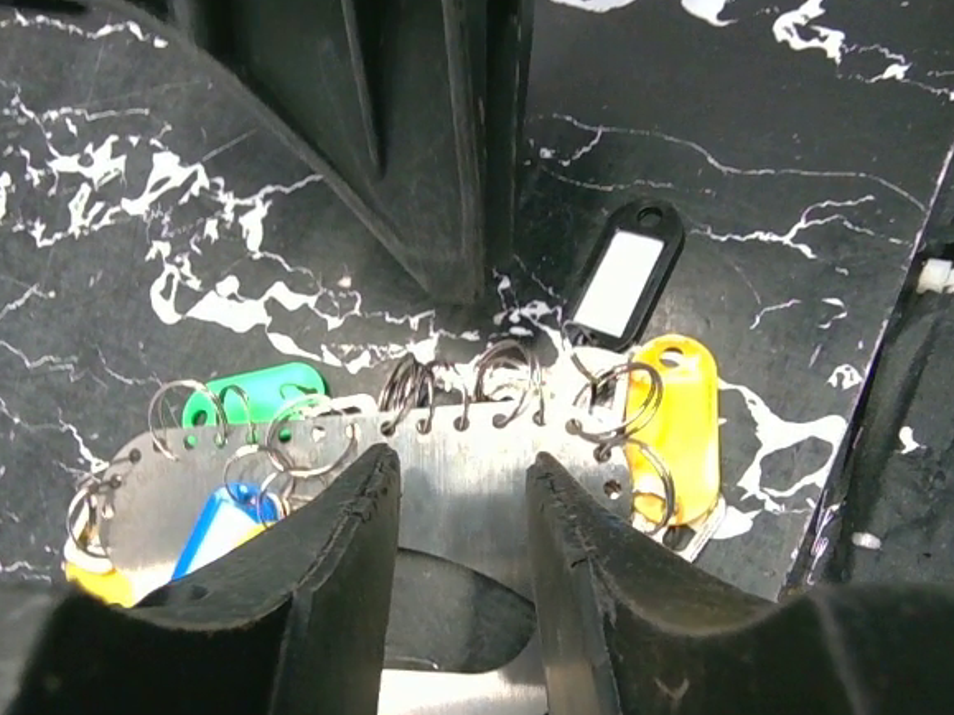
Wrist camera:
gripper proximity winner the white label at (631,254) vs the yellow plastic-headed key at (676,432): yellow plastic-headed key
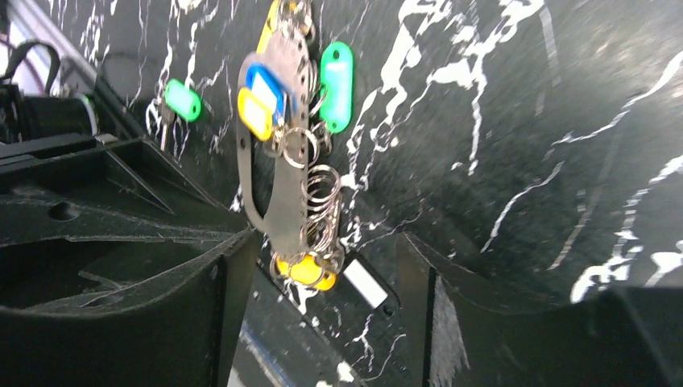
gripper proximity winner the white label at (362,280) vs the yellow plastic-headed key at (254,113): white label
